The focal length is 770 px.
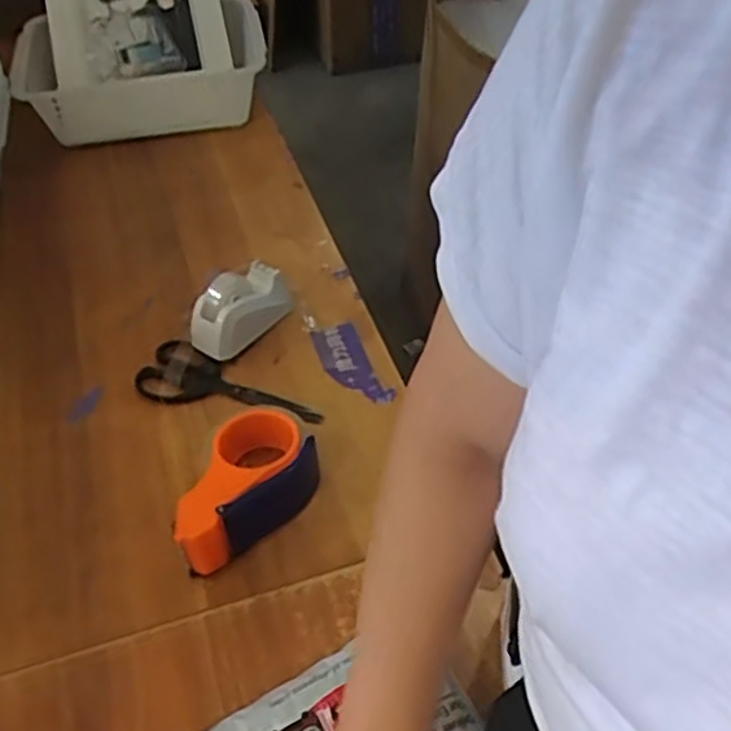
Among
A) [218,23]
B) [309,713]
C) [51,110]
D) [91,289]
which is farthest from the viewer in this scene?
[218,23]

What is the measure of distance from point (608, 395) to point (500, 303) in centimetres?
8.4

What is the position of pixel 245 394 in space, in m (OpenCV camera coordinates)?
(-0.125, 0.030, 0.798)

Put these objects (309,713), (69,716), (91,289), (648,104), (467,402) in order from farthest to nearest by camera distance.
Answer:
1. (91,289)
2. (69,716)
3. (309,713)
4. (467,402)
5. (648,104)

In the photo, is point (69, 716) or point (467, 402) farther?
point (69, 716)

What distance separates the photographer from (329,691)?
537mm

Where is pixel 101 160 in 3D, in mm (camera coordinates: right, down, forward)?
(-375, -292, 1090)

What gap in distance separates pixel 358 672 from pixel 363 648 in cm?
1.5

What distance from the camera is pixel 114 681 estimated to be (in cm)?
60.8

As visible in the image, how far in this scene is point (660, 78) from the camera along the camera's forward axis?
224mm

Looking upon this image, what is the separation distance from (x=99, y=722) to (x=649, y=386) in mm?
536

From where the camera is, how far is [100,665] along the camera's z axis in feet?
2.02

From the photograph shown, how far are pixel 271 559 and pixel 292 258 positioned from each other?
0.41 metres

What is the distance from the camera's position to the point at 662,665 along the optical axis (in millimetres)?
223

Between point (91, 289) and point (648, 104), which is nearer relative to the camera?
point (648, 104)

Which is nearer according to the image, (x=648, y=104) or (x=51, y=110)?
(x=648, y=104)

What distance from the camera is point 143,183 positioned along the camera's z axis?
3.521 feet

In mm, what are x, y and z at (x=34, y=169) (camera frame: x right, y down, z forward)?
(-439, -260, 1015)

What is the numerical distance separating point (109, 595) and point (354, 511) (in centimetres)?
22.5

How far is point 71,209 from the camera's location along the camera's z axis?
101.6cm

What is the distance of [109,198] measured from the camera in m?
1.05

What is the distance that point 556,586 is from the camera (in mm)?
250

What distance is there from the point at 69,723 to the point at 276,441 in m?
0.29
